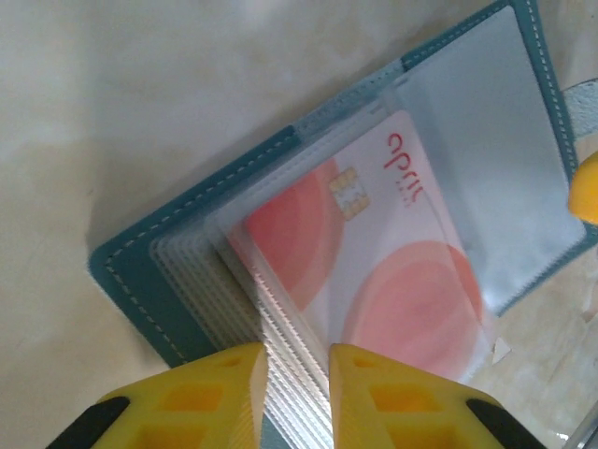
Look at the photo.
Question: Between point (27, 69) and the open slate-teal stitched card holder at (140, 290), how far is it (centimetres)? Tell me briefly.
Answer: I get 4.9 centimetres.

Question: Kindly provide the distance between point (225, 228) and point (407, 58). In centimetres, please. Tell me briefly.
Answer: Estimated: 7.8 centimetres.

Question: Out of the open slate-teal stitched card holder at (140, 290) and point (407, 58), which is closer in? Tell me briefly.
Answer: The open slate-teal stitched card holder at (140, 290) is closer.

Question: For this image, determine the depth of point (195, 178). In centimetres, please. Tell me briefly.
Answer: It's about 8.7 centimetres away.

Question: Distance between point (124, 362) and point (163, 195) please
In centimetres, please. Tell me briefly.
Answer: approx 3.9 centimetres

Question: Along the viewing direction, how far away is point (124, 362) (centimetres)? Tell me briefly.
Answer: Point (124, 362) sits about 8.3 centimetres away.

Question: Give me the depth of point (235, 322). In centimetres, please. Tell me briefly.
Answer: Around 8.6 centimetres.

